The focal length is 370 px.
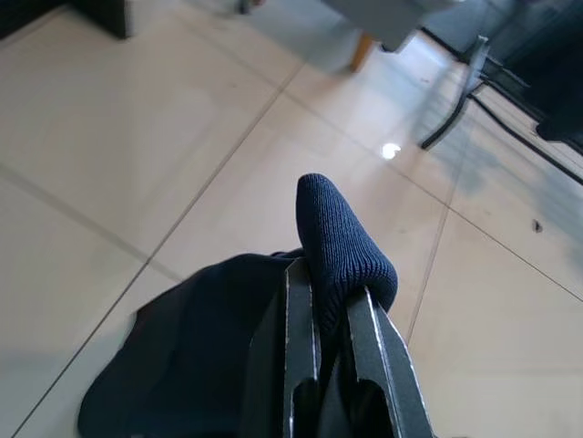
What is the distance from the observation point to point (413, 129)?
106.2cm

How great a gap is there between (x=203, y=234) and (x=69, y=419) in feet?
1.253

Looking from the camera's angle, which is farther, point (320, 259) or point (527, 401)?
point (527, 401)

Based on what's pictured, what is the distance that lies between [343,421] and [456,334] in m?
0.931

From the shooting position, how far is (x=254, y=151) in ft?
2.870

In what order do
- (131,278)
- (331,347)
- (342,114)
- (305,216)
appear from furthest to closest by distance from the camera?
(342,114)
(131,278)
(305,216)
(331,347)

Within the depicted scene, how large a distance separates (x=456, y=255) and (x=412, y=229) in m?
0.139

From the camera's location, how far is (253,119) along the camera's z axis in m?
0.899

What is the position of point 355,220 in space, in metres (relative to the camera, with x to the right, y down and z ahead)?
(0.017, 0.001, 0.102)

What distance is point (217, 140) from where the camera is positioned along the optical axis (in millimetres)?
856

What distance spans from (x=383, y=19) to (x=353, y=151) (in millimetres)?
348

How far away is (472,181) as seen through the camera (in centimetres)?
106.1

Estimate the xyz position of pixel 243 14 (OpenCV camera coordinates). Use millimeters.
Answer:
(-135, -552, 1000)

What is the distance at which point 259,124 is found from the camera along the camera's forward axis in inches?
35.49

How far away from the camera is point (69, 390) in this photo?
604mm

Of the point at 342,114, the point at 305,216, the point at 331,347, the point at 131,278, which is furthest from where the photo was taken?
the point at 342,114

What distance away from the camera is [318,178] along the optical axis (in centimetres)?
11.6

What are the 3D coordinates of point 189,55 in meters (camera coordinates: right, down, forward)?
(-0.256, -0.399, 0.907)

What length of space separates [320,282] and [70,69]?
3.187ft

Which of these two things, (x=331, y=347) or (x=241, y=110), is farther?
(x=241, y=110)

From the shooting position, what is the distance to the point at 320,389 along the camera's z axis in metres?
0.067

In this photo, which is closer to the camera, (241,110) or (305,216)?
(305,216)

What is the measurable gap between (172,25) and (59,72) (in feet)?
0.950
